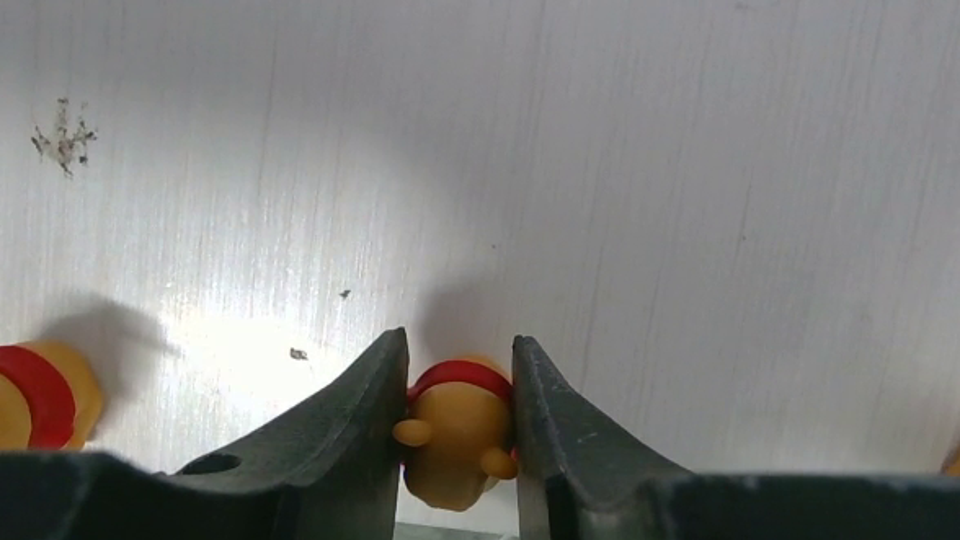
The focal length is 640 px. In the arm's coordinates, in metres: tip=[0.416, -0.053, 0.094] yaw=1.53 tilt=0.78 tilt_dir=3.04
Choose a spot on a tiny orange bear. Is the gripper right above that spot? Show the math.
Tiny orange bear: at (454, 429)
Going straight down, the gripper lands at: (462, 347)
Gap right in the image ≈ -0.002 m
Gap up in the image ≈ -0.010 m
Image right, in the arm's axes = (cos(yaw), sin(yaw)) = (cos(1.53), sin(1.53)) = (0.041, 0.999)
Image up, in the arm's axes = (-sin(yaw), cos(yaw)) = (-0.999, 0.041)
Move = gap right · image right + gap up · image up = -0.002 · (0.041, 0.999) + (-0.010) · (-0.999, 0.041) = (0.010, -0.002) m
Target = tip + move = (0.416, -0.053) + (0.010, -0.002) = (0.426, -0.055) m
Length of the move = √(0.010² + (-0.002)²) = 0.010 m
Lined up (within 0.02 m)? 0.010 < 0.02, so yes
